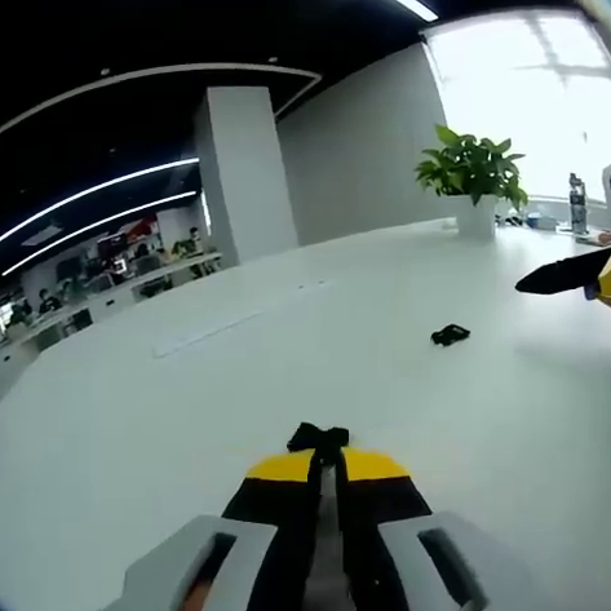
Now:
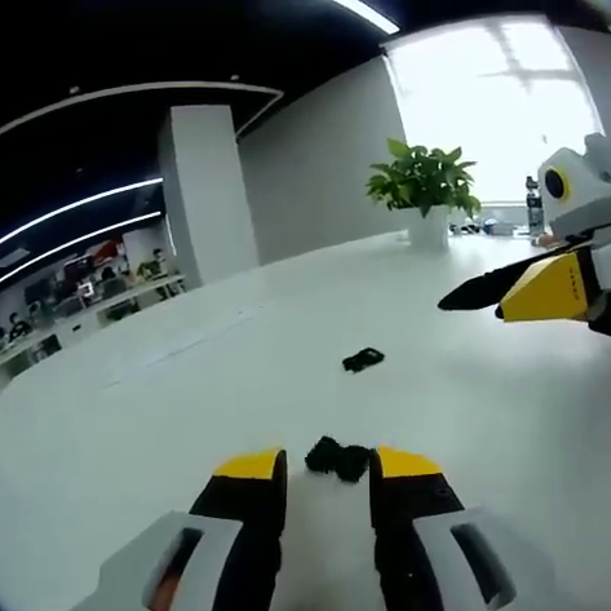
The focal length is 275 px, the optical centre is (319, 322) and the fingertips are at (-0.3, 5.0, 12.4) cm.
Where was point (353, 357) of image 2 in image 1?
[439, 332]
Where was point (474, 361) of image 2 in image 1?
[546, 344]
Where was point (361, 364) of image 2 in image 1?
[448, 339]
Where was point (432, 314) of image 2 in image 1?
[498, 299]
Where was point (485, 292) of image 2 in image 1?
[557, 278]
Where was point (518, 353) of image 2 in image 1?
[581, 341]
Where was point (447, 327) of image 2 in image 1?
[517, 311]
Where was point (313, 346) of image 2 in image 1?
[380, 326]
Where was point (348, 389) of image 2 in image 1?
[433, 365]
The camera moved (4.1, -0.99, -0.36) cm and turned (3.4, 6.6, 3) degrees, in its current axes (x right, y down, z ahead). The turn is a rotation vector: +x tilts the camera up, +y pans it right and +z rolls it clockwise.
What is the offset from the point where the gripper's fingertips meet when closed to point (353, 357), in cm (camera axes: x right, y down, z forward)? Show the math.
Match in image 1: (439, 332)
Lens distortion: too large to triangulate
Depth by eye: about 22.2 cm
Right of the camera = (x - centre x) * depth / focal length = (353 - 319) * 22.2 / 275 = 2.7 cm
Down from the camera = (y - centre y) * depth / focal length = (357 - 322) * 22.2 / 275 = 2.8 cm
From the fingertips = (right, down, depth) - fingertips = (2.7, 2.8, 22.2) - (-0.3, 5.0, 12.4) = (3.0, -2.2, 9.8) cm
Between the fingers? no
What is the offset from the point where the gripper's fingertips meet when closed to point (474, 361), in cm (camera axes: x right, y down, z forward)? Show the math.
Match in image 1: (546, 344)
Lens distortion: too large to triangulate
Depth by eye: about 18.0 cm
Right of the camera: about 11.6 cm
Down from the camera: about 2.9 cm
From the fingertips = (right, down, depth) - fingertips = (11.6, 2.9, 18.0) - (-0.3, 5.0, 12.4) = (11.9, -2.1, 5.6) cm
Between the fingers? no
